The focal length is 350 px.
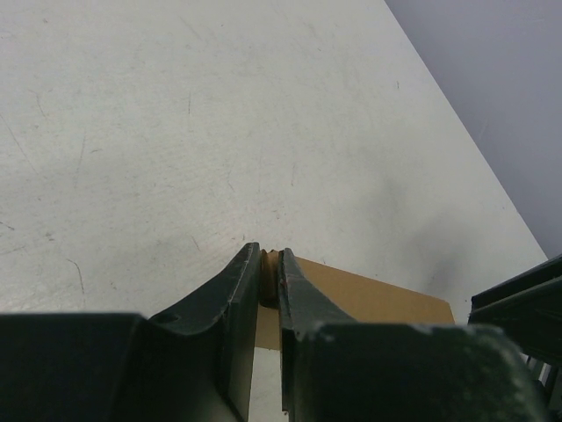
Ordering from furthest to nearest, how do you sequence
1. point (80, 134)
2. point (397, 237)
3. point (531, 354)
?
1. point (397, 237)
2. point (80, 134)
3. point (531, 354)

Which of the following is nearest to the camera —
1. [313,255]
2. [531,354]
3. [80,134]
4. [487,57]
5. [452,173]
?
[531,354]

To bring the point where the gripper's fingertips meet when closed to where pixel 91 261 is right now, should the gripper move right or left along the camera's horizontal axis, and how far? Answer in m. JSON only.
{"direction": "left", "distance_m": 0.097}

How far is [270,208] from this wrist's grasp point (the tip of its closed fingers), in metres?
0.118

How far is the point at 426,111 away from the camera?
480 millimetres

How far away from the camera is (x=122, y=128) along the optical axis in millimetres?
224

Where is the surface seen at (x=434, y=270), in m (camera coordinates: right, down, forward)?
(0.159, 0.057, 0.352)

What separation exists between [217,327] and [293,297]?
2.9 cm

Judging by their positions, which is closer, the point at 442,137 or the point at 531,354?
the point at 531,354

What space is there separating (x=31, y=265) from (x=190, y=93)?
0.162 meters

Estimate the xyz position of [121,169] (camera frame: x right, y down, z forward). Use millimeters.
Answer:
(-98, -28, 213)

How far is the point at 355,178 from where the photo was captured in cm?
33.6

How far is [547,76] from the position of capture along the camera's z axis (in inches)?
19.59

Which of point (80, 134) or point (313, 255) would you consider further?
point (313, 255)

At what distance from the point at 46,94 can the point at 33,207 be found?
2.88 inches

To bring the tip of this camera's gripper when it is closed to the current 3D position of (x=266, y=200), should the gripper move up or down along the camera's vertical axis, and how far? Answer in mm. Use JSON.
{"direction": "up", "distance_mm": 29}

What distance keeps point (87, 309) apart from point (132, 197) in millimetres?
69

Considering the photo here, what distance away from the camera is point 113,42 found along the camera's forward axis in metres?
0.244

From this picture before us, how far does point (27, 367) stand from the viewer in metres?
0.031

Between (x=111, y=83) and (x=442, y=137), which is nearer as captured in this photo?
(x=111, y=83)

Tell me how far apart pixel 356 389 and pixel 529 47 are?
648mm

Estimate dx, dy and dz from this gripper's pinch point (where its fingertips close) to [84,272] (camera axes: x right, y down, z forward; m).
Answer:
(-0.099, 0.014, 0.033)

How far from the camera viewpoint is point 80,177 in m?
0.199

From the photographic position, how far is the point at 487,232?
44.8 centimetres

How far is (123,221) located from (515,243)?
0.513 m

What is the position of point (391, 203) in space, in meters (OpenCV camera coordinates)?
(0.115, -0.012, 0.353)

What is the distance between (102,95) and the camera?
0.225m
